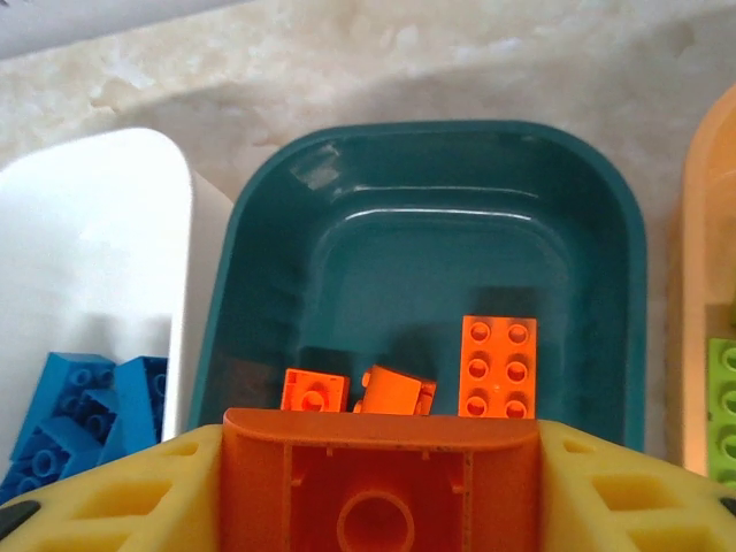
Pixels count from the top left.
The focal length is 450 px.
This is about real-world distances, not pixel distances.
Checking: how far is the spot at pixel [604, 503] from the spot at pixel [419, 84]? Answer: It's about 9.7 inches.
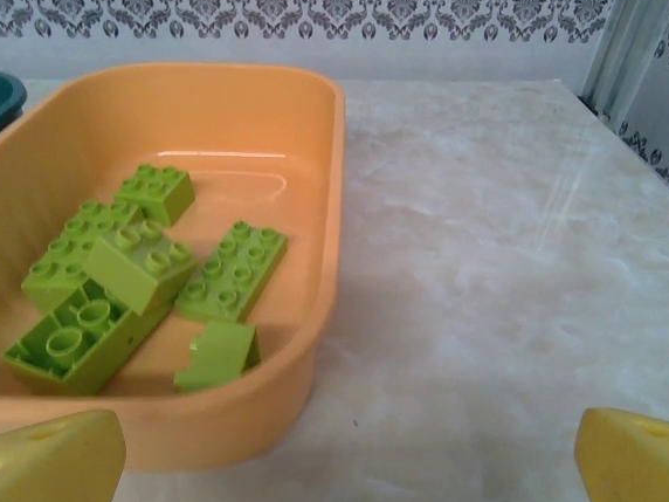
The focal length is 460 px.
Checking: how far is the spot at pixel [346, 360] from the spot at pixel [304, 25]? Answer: It's about 13.5 inches.
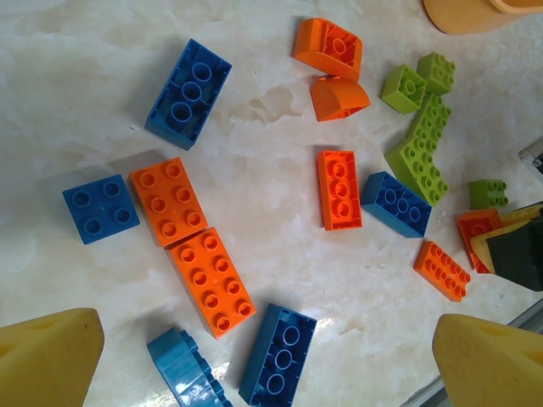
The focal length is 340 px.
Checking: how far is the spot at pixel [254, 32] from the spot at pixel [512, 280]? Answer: It's about 12.3 inches.
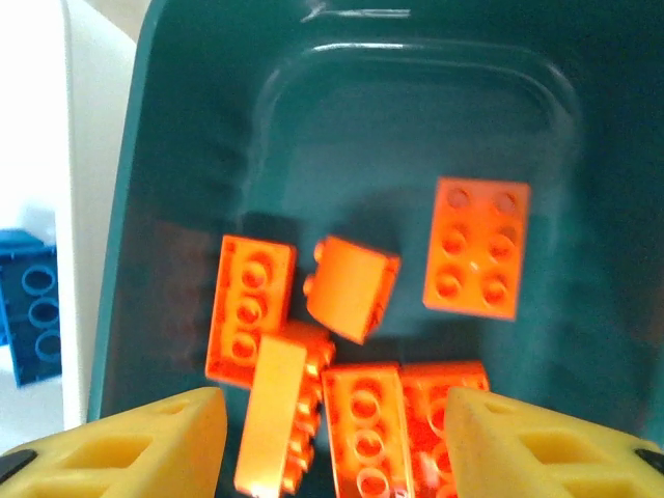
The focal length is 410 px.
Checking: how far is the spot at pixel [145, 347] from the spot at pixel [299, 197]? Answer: It's about 3.5 inches.
